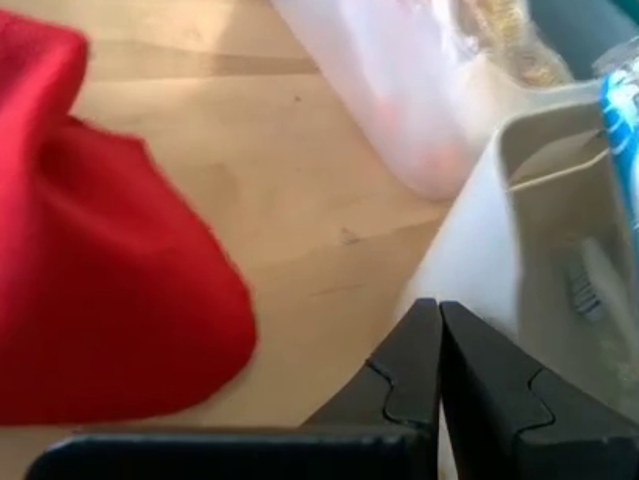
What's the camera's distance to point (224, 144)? 19.5 cm
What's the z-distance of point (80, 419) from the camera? 12.8 cm
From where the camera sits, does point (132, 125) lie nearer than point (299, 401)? Nope
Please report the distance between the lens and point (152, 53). 21.0 cm
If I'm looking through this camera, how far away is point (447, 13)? 19.0 cm
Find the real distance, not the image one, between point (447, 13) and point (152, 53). 11.7 cm
